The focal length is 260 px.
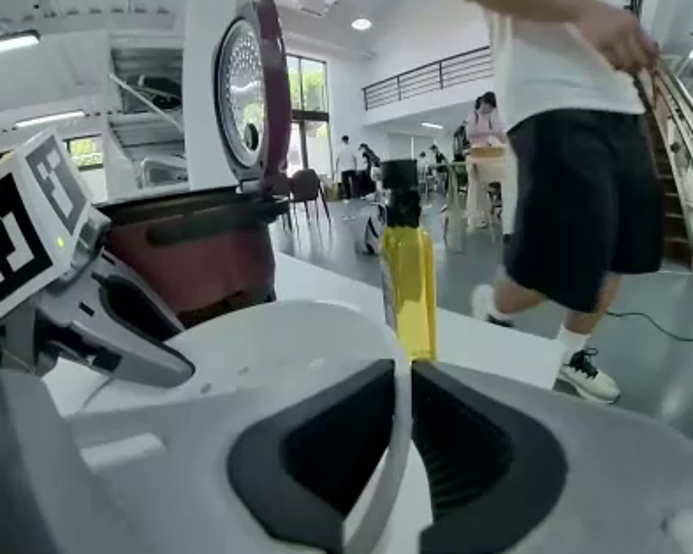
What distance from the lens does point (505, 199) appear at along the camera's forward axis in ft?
6.128

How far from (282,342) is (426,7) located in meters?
7.280

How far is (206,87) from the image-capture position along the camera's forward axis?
114.2cm

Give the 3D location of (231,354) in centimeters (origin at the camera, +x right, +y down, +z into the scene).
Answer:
(-7.9, 5.4, 18.4)

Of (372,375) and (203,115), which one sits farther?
(203,115)

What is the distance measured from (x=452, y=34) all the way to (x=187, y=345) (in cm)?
686.1

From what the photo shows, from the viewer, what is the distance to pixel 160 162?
5.168ft

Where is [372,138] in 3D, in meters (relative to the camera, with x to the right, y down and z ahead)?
(0.583, -3.723, 6.506)

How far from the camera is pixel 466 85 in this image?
4.354m

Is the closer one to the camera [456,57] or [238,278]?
[238,278]

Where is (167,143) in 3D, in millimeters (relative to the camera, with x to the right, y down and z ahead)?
(-1562, -1039, 1938)

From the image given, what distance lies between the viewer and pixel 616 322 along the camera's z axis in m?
0.804

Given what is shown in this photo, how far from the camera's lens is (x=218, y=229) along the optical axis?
292 mm

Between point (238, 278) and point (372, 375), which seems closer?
point (372, 375)

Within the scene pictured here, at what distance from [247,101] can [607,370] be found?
1.264m

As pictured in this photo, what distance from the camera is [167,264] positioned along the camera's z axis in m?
0.264

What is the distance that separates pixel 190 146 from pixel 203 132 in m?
0.097

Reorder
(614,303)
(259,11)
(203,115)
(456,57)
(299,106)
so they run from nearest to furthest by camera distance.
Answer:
1. (259,11)
2. (614,303)
3. (203,115)
4. (456,57)
5. (299,106)

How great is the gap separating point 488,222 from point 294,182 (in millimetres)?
2474

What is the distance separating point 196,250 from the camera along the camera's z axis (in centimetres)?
28.0

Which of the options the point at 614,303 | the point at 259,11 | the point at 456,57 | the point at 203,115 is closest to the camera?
the point at 259,11

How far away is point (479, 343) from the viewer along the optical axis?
27.3cm

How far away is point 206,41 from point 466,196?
2.268 meters
